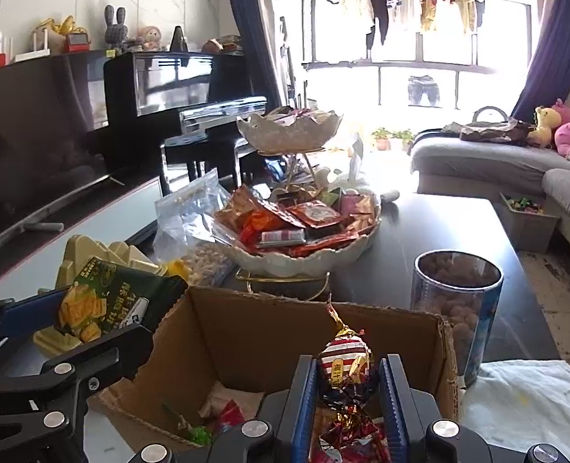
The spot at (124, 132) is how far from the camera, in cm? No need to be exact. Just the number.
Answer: 169
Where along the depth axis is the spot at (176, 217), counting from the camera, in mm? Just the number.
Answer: 574
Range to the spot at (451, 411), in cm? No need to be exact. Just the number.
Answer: 15
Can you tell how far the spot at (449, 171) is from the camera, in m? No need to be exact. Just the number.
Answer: 1.66
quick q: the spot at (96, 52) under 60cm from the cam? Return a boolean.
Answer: false
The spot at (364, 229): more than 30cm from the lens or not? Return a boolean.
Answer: true
